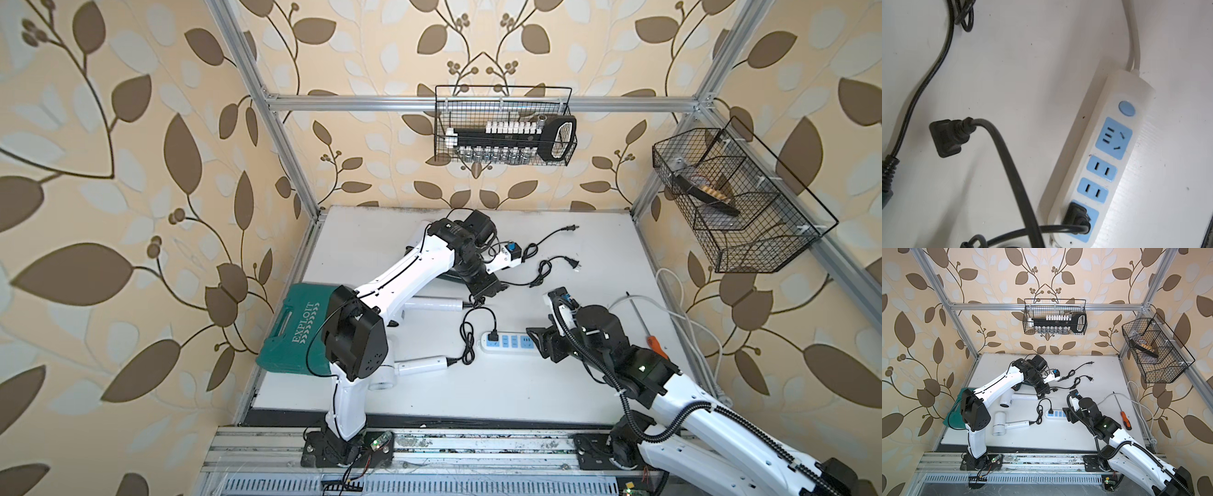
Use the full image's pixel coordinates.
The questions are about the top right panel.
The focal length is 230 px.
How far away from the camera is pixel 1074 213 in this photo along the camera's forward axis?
218 mm

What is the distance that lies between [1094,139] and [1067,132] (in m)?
0.036

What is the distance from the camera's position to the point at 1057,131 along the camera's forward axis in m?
0.259

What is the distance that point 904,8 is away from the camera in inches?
9.50

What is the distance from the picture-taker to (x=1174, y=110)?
293 mm

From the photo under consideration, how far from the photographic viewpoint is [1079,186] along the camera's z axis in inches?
9.00

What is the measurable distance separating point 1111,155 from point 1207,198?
0.544ft

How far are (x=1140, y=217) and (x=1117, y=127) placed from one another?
0.375 feet

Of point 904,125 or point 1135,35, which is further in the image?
point 1135,35

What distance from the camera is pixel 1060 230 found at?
0.218 metres

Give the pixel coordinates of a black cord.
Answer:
(1021, 190)

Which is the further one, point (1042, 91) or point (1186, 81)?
point (1186, 81)

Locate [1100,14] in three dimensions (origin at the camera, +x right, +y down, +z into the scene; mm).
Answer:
(62, -118, 284)

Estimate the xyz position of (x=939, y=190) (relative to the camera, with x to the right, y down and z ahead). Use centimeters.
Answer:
(-11.1, 6.4, 22.7)

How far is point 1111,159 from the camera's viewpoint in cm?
23.9

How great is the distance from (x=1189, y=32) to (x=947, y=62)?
0.295 m

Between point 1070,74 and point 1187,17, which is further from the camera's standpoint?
point 1187,17

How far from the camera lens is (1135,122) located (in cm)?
24.8
